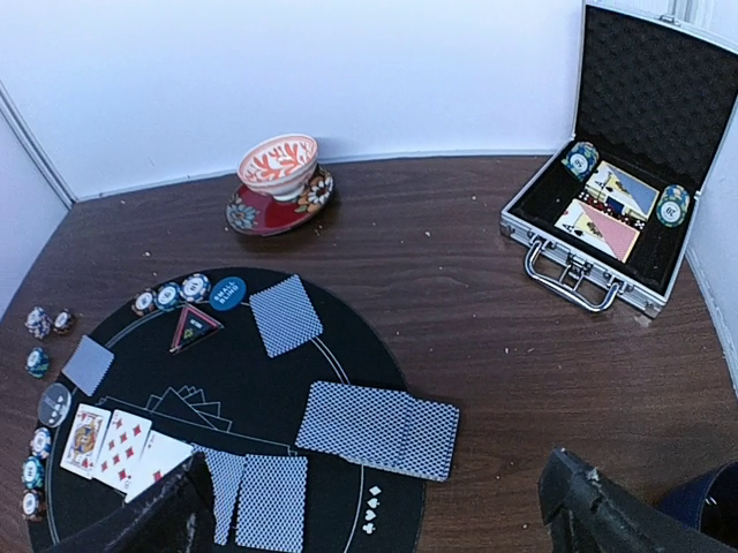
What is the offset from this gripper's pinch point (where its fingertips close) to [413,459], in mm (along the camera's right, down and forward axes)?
(30, 94, 196)

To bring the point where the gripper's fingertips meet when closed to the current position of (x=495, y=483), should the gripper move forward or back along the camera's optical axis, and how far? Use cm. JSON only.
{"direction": "forward", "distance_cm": 18.2}

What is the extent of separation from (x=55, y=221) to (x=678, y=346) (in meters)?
1.135

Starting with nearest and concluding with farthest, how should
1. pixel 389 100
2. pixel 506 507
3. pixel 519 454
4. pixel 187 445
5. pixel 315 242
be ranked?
pixel 506 507, pixel 519 454, pixel 187 445, pixel 315 242, pixel 389 100

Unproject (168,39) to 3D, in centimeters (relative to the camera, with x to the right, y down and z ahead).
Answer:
(-30.5, -34.7, 45.4)

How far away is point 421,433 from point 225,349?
0.736 feet

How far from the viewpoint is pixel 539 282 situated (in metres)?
0.388

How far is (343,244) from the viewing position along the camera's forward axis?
1.538ft

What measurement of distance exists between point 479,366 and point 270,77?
472mm

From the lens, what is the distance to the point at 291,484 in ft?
0.964

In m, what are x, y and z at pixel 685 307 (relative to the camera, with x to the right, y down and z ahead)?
(0.341, 0.037, 0.334)

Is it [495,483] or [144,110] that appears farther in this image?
[144,110]

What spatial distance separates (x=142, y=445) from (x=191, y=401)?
0.250 ft

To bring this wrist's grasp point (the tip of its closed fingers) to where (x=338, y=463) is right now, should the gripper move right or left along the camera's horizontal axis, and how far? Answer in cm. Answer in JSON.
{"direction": "left", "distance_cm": 3.2}

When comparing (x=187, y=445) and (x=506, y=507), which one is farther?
(x=187, y=445)

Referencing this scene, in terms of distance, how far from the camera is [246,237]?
505 mm

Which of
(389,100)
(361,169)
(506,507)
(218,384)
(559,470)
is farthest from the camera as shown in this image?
(361,169)

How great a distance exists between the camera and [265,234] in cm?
49.0

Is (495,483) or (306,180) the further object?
(306,180)

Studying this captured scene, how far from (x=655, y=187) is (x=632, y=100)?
117 millimetres

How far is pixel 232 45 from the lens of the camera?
46.6 cm

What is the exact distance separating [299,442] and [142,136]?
0.605 m

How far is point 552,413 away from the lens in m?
0.302

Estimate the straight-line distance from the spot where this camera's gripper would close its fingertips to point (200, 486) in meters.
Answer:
0.047

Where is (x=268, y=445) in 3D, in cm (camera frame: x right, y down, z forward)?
(-9.6, 15.6, 32.2)

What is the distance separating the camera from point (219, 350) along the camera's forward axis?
39.5 cm

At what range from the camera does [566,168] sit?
45.3 centimetres
